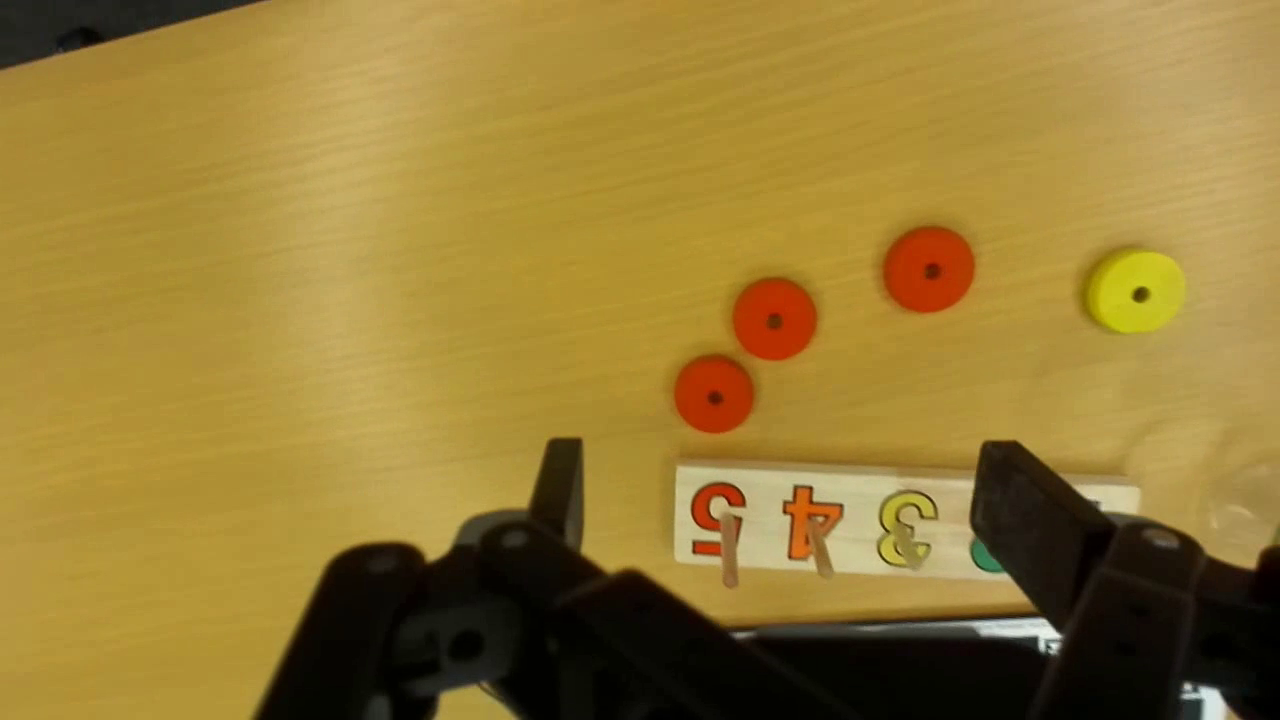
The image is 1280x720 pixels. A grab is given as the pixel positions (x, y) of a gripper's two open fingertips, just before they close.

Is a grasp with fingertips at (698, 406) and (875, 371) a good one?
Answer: No

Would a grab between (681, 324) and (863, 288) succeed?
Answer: Yes

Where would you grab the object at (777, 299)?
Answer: [[700, 301], [845, 330]]

